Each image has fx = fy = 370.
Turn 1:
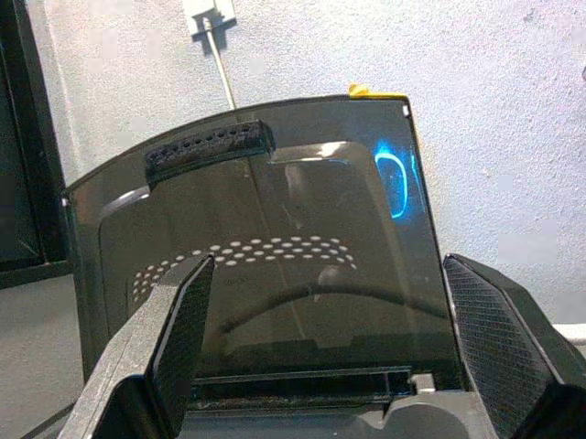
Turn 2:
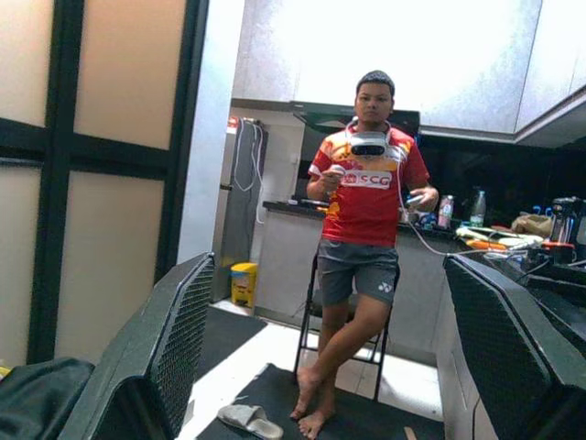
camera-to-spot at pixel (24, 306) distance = 764 millimetres
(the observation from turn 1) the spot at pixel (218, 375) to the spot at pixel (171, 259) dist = 135 millimetres
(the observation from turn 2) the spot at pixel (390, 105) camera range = 1381 millimetres
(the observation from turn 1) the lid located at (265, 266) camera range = 386 millimetres
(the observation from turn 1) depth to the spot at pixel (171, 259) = 417 millimetres
